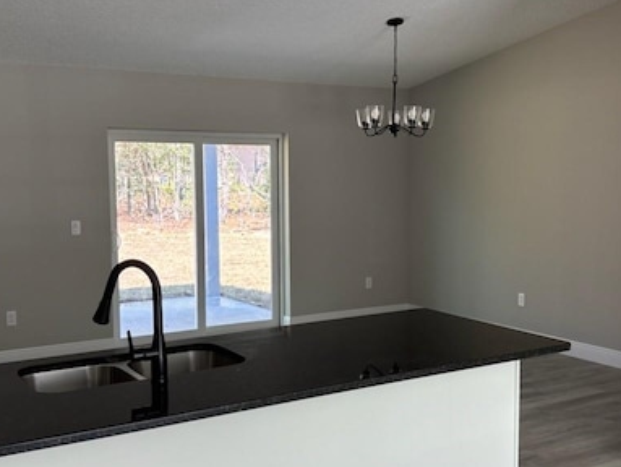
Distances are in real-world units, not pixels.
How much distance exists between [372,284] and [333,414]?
16.9ft

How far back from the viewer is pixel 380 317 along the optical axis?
2.99 metres

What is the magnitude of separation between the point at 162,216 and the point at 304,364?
4159mm

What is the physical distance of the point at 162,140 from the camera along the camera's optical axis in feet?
20.1

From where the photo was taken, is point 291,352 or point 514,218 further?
point 514,218

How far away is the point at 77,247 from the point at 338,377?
13.6 feet

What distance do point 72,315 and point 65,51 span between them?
6.78 ft

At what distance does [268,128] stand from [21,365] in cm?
462

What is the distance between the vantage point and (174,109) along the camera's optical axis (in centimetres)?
611

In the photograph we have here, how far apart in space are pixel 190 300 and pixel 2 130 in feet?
6.93

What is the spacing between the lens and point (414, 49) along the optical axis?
5.96 m

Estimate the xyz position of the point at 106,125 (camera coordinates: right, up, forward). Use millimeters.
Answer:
(-1659, 876, 5805)

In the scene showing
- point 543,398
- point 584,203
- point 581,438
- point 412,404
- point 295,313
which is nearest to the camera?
point 412,404

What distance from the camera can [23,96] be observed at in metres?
5.45

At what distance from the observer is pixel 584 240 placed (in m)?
5.57

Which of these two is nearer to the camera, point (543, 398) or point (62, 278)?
point (543, 398)

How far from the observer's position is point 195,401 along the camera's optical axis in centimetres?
187

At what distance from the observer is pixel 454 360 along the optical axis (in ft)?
7.56

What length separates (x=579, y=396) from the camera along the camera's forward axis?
182 inches

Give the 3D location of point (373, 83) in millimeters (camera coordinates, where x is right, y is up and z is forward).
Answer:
(625, 1480, 7022)

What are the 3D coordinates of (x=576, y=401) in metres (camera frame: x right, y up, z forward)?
(1.71, -1.08, 4.53)

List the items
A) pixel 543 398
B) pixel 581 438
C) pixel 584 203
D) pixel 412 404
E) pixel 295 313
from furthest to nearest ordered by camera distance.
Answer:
pixel 295 313 > pixel 584 203 > pixel 543 398 > pixel 581 438 > pixel 412 404
